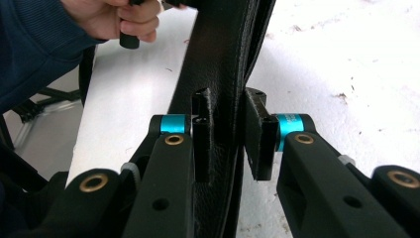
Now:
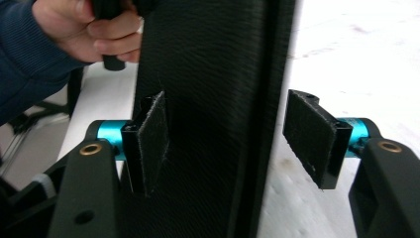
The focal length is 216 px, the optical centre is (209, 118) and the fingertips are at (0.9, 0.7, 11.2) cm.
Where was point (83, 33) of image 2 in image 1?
[103, 12]
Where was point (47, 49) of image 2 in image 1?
[66, 26]
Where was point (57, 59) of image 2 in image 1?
[76, 36]
